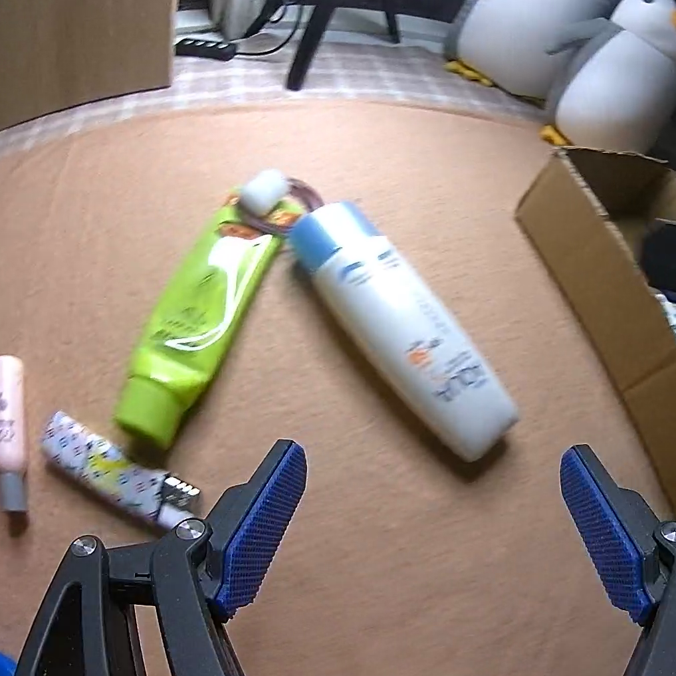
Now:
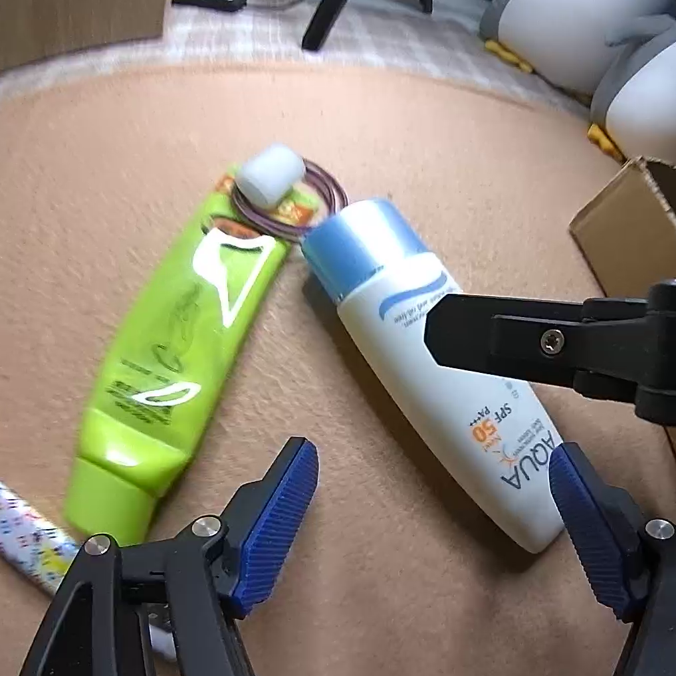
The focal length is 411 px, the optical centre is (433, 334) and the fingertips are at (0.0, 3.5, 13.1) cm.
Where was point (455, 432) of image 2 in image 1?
[397, 359]
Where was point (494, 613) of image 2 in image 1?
[444, 516]
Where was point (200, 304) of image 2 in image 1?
[216, 281]
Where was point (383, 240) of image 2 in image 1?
[344, 229]
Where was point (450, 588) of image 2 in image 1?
[404, 490]
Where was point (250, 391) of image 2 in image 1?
[253, 341]
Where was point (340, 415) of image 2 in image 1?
[317, 355]
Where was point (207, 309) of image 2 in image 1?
[221, 284]
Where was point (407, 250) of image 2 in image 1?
[363, 234]
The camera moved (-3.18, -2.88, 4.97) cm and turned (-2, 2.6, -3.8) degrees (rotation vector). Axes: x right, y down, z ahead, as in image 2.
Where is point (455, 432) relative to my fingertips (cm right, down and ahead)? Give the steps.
Same point in image 1: (397, 359)
Lens distortion: small
With the camera's turn undone = (397, 359) rotated by (2, -2.6, 3.8) degrees = (377, 342)
Shift in y = 342 − 432 = -90 px
Pixels from centre = 342 − 334 = 8 px
Depth = (focal length × move down − pixels from centre × move ahead) / shift = (411 × (-2.88) − 8 × 4.97) / (-90) = (-1183.68 − 39.76) / (-90) = -1223.44 / (-90) = 13.6 cm
Right of the camera = (x − centre x) × depth / focal length = (455 − 433) × 13.6 / 411 = 0.7 cm
Down from the camera = (y − centre y) × depth / focal length = (432 − 334) × 13.6 / 411 = 3.2 cm
Offset = (right, down, depth) − fingertips = (0.7, 3.2, 13.6) − (0.0, 3.5, 13.1) = (0.7, -0.3, 0.5) cm
Would the fingertips close on that exact spot? maybe
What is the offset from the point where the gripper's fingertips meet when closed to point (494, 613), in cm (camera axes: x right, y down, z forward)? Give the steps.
Same point in image 1: (444, 516)
Lens distortion: too large to triangulate
Depth by eye ≈ 12.9 cm
Right of the camera ≈ 2.3 cm
Down from the camera ≈ 10.6 cm
Offset = (right, down, depth) − fingertips = (2.3, 10.6, 12.9) − (0.0, 3.5, 13.1) = (2.3, 7.1, -0.2) cm
Would the fingertips close on that exact spot? no
